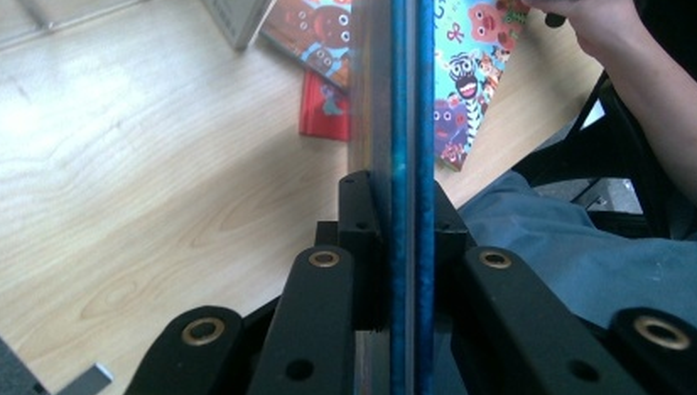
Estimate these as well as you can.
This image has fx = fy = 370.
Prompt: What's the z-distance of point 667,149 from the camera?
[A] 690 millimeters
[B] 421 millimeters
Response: [B] 421 millimeters

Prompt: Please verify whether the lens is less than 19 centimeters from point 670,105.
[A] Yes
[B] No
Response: [B] No

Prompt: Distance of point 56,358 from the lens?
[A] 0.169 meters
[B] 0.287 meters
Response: [B] 0.287 meters

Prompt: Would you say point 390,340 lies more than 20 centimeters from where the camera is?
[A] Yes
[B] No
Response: [B] No

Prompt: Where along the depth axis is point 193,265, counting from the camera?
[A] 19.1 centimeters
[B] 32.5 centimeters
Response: [B] 32.5 centimeters

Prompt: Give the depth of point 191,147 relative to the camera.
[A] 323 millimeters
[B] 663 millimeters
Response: [A] 323 millimeters

